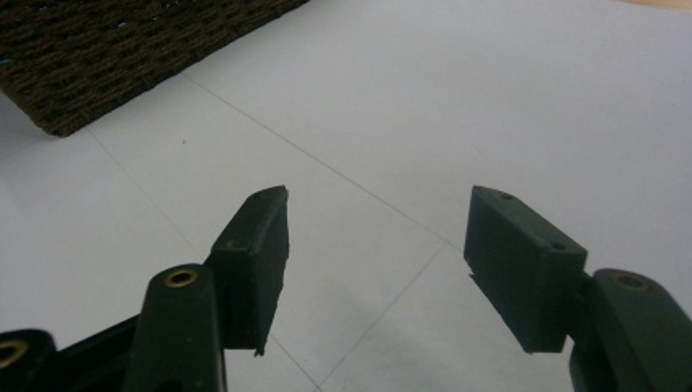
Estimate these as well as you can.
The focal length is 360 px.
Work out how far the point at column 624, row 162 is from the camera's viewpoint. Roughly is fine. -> 20 centimetres
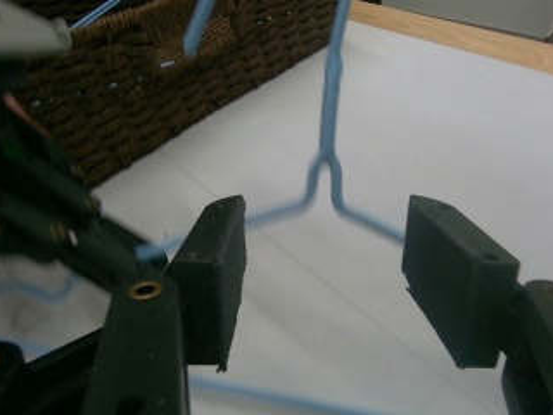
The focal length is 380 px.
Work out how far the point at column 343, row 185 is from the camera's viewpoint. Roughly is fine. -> 28 centimetres
